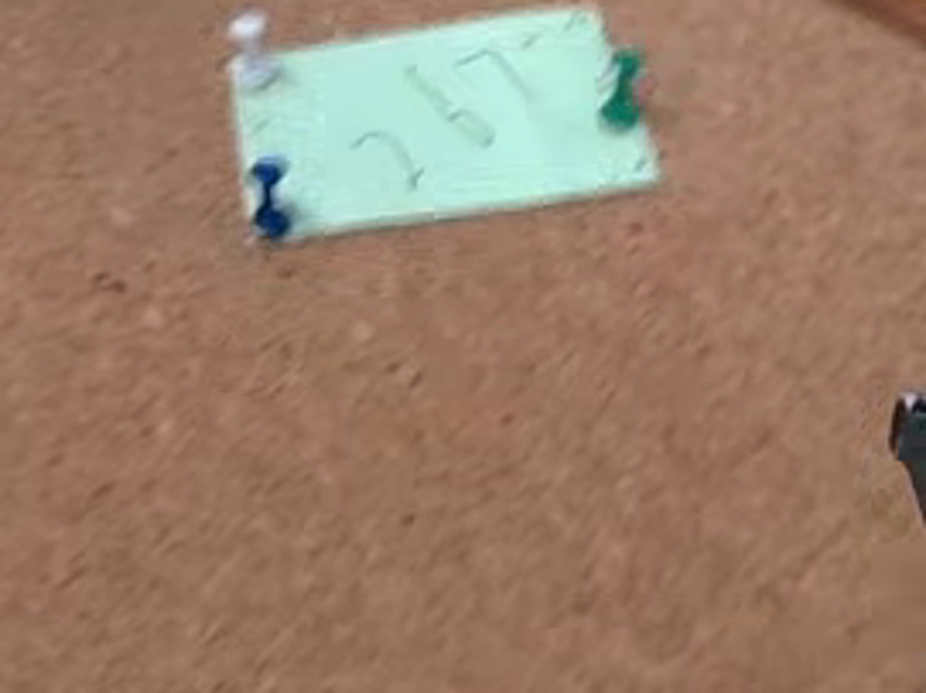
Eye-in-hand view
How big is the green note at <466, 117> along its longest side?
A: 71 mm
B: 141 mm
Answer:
A
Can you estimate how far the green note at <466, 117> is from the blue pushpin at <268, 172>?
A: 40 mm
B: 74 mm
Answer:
A
